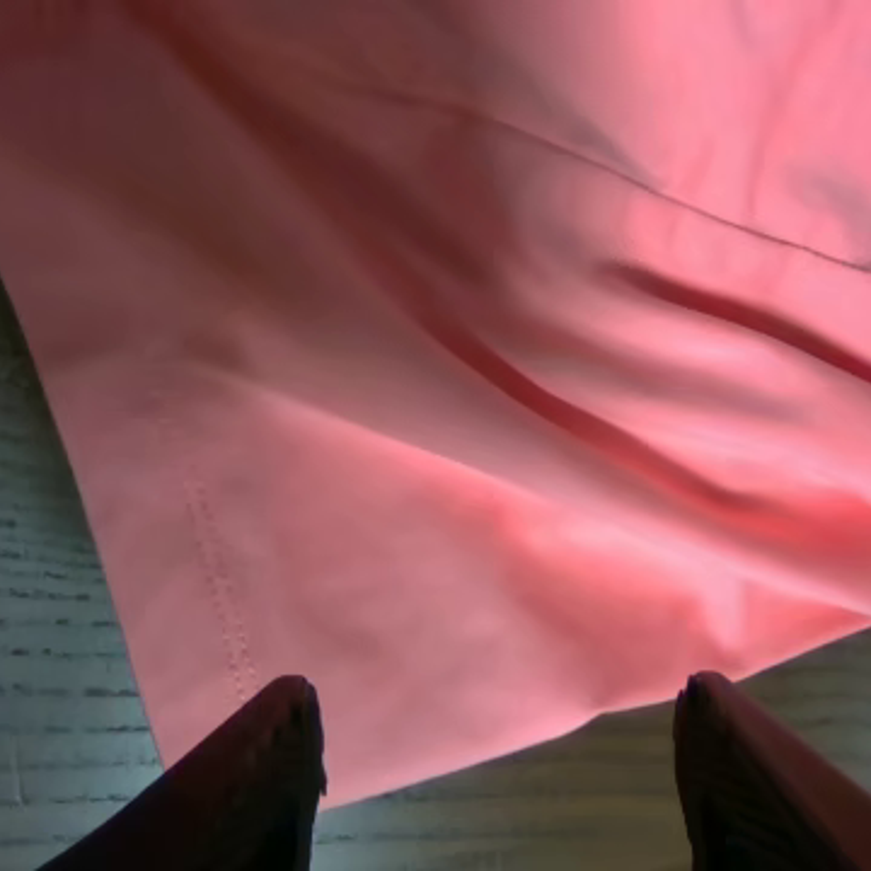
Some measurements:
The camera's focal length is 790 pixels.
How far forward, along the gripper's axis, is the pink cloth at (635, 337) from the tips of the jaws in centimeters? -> 9.1
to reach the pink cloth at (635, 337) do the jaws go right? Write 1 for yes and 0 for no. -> 1
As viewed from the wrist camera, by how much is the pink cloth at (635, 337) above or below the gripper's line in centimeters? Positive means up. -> +1.7
